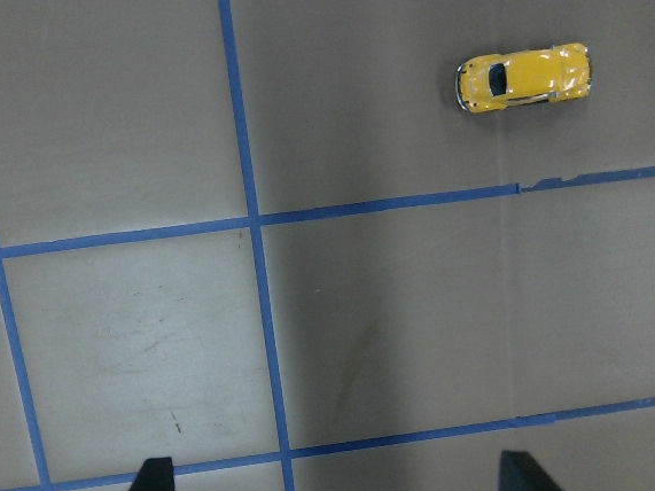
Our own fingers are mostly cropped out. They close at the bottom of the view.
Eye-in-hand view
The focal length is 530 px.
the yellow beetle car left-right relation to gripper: right
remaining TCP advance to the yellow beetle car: 12.7 inches
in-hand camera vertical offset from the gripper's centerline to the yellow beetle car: 7.6 inches up
